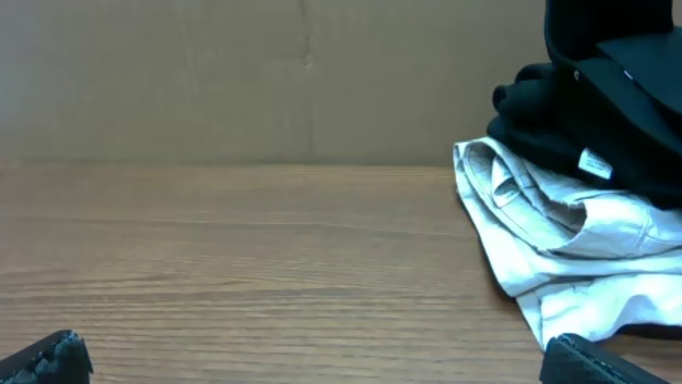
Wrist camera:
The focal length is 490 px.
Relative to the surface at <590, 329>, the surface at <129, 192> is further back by 10.1 inches.
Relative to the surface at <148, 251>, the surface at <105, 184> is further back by 5.6 inches.
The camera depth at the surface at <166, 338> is 14.2 inches.
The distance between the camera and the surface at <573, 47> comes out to 15.2 inches.
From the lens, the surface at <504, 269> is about 14.9 inches away.
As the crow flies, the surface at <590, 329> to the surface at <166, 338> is 11.8 inches.
